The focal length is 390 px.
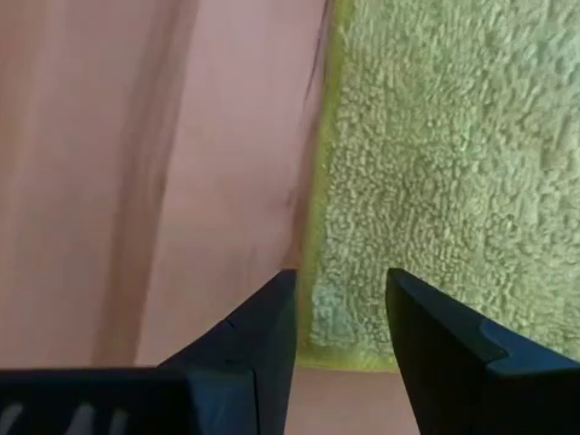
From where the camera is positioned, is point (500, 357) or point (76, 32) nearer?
point (500, 357)

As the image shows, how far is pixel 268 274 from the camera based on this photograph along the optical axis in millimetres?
116

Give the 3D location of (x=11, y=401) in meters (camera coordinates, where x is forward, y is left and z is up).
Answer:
(0.037, 0.026, -0.017)

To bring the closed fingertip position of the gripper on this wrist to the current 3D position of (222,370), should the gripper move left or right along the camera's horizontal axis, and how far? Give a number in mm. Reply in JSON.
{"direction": "left", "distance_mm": 25}

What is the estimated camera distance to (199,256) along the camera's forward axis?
0.12m

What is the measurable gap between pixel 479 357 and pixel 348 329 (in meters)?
0.06

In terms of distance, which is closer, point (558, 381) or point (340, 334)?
point (558, 381)

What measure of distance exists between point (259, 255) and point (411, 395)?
5.5cm

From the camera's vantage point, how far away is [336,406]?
0.11 meters

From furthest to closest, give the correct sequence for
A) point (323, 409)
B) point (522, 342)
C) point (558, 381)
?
point (323, 409) → point (522, 342) → point (558, 381)

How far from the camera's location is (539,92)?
0.393 ft

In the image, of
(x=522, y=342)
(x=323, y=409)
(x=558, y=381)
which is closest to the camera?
(x=558, y=381)

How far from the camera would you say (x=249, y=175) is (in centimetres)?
11.7

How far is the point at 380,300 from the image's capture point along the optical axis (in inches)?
4.57

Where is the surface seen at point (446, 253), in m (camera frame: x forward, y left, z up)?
(0.117, -0.048, -0.011)

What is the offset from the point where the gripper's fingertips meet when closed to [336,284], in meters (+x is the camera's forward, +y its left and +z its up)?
(0.007, 0.001, -0.001)

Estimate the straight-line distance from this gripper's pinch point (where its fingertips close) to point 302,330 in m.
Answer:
0.02

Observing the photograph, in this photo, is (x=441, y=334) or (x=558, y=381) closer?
(x=558, y=381)

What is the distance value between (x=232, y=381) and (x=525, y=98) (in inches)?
4.84

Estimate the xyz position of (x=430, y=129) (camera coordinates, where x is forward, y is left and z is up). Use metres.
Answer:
(0.119, -0.043, 0.027)

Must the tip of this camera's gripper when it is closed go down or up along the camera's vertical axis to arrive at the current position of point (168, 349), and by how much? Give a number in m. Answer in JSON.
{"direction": "down", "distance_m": 0.019}

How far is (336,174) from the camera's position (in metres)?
0.12

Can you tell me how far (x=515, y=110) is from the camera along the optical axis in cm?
12.0

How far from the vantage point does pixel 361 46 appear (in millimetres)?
119

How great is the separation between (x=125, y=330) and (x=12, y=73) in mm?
82

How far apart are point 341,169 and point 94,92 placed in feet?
0.25

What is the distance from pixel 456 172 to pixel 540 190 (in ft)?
0.09
